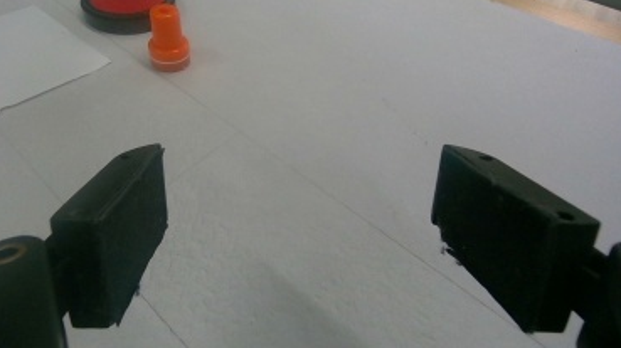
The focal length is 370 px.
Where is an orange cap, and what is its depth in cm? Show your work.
Location: (169, 54)
Edge pixels: (169, 4), (169, 71)
Size in pixels = 71 - 4 = 67 px
True size: about 4.1 cm
Distance = focal length * true size / size in pixels = 370 * 4.1 / 67 = 22.6 cm
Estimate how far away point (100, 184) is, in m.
0.08
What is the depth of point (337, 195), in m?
0.18
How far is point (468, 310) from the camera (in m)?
0.15
